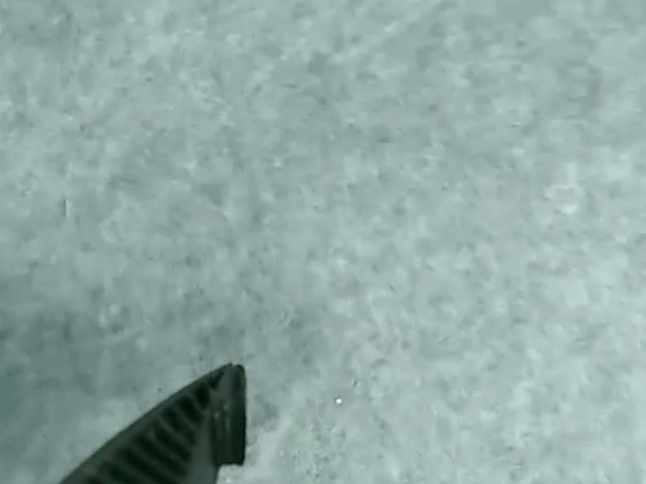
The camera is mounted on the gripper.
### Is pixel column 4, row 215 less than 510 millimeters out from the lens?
yes

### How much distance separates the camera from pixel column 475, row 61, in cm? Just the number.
22.8

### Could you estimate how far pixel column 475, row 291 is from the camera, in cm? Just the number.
22.4

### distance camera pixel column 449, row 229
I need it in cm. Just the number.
22.5

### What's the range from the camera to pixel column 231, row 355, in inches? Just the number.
8.7

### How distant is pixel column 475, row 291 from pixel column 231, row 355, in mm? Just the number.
90

